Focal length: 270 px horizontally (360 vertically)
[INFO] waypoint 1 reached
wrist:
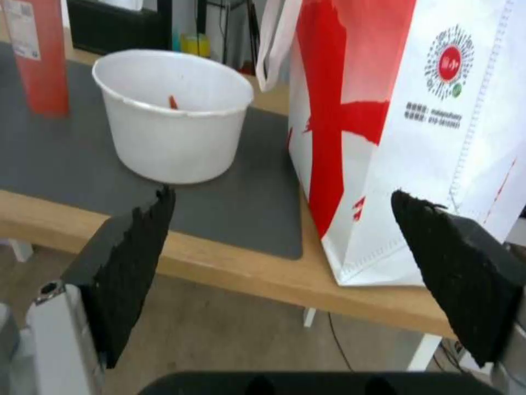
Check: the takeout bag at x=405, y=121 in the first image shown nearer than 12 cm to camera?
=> no
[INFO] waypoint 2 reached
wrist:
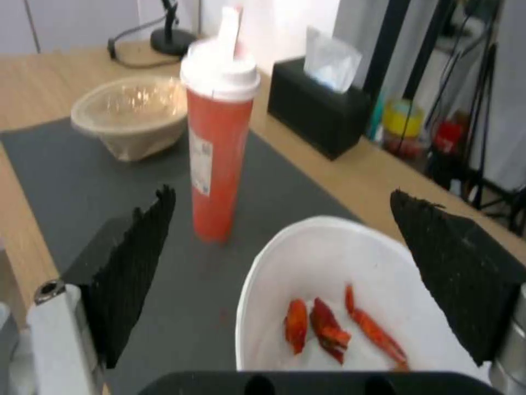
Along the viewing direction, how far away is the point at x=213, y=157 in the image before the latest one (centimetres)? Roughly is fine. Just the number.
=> 38
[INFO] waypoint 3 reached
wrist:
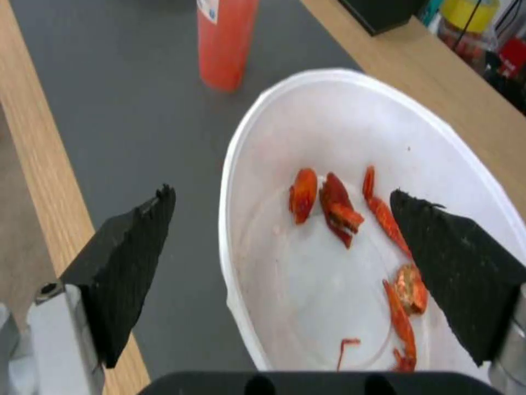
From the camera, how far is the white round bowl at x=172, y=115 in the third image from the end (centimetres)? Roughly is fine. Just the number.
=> 31
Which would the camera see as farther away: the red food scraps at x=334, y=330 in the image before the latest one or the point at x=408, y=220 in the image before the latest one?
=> red food scraps at x=334, y=330 in the image before the latest one
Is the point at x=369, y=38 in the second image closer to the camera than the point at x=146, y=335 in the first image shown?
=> yes
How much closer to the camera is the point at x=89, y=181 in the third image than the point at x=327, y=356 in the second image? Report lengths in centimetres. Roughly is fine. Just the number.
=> 6
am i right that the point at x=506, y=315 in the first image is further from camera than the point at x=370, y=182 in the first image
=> no
